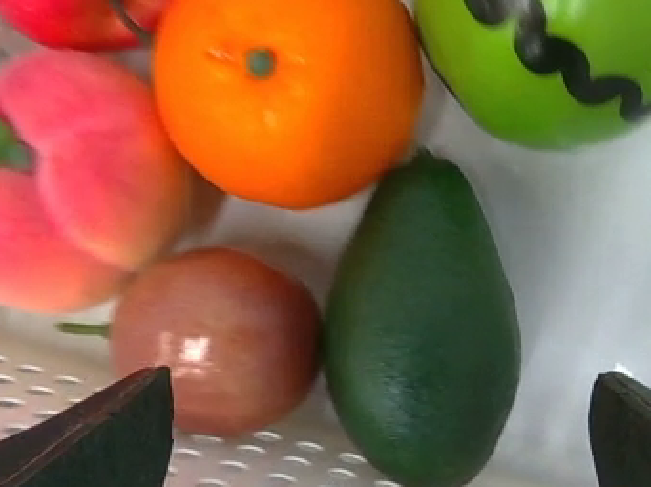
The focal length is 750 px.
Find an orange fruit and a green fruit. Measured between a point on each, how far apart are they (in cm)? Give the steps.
Orange fruit: at (287, 58), depth: about 18.9 cm
Green fruit: at (422, 344), depth: about 20.3 cm
Difference across the image: about 8.1 cm
Depth difference = 20.3 - 18.9 = 1.4 cm
Total distance = sqrt(difference across the image^2 + depth difference^2) = sqrt(8.1^2 + 1.4^2) = 8.2 cm
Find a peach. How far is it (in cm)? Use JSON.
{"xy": [44, 233], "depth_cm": 20.8}
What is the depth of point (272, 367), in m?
0.215
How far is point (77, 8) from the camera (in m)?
0.211
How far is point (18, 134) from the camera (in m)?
0.209
